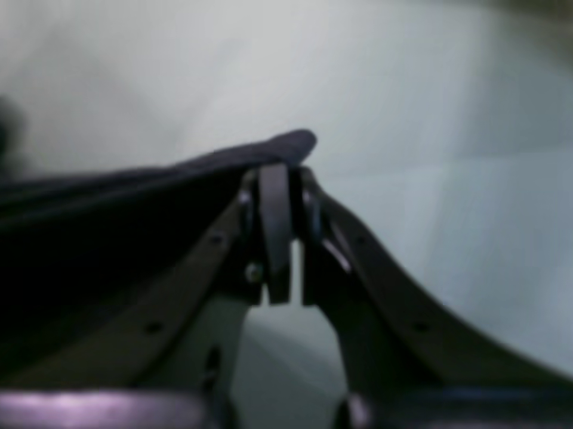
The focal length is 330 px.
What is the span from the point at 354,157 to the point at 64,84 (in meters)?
0.327

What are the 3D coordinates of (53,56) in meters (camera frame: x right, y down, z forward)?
(-0.272, -0.185, 0.383)

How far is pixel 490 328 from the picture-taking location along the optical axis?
23.4 cm

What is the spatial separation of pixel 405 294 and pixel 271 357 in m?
0.199

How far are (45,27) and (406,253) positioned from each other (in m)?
0.496

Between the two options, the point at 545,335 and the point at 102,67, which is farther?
the point at 102,67

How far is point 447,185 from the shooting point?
284 mm

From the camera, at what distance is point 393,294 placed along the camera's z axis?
6.4 centimetres

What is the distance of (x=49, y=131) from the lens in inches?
13.24

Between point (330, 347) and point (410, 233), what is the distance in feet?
0.365

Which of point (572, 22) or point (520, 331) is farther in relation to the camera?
point (572, 22)

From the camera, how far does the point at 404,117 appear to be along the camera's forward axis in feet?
1.038

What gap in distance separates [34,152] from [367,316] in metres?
0.380

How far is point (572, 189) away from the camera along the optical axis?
27.2 cm

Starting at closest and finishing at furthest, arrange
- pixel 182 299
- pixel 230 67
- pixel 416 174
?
pixel 182 299 → pixel 416 174 → pixel 230 67

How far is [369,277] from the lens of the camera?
68mm

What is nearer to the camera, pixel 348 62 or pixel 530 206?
pixel 530 206

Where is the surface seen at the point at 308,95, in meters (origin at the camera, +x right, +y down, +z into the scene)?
(0.023, -0.122, 0.335)

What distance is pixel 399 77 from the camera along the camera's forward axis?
1.108ft

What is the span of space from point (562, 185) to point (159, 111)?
382 millimetres

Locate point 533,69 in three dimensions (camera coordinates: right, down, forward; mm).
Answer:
(253, -149, 328)

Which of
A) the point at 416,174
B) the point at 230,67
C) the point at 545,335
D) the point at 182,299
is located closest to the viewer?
the point at 182,299

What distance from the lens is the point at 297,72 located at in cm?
35.0
